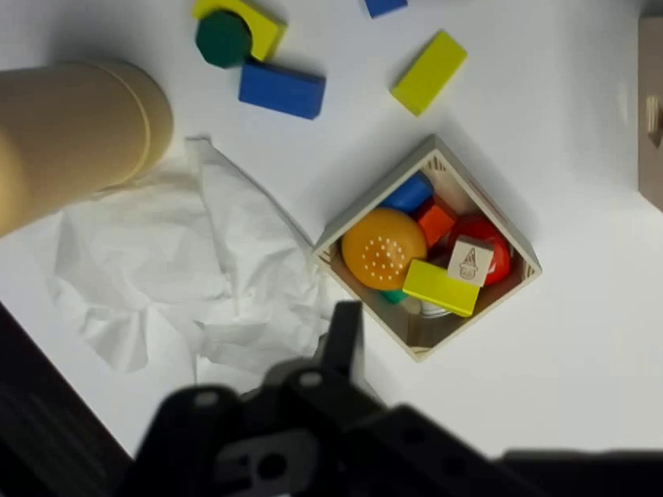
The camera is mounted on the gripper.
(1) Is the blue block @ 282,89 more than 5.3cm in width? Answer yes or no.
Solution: no
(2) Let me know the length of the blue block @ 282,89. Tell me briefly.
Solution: Around 6.3cm long.
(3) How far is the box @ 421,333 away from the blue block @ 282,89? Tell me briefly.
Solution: roughly 23.3cm
